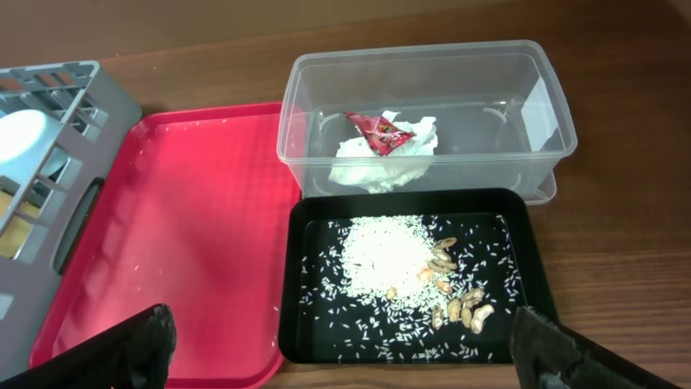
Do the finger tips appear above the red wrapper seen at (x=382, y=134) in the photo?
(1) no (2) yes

(1) no

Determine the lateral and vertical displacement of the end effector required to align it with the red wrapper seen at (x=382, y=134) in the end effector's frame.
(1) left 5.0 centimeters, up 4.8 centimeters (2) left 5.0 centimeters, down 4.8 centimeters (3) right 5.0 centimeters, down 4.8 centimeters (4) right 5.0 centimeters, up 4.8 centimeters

(3) right 5.0 centimeters, down 4.8 centimeters

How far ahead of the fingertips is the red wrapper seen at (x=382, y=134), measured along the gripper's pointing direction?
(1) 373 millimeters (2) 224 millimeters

(1) 373 millimeters

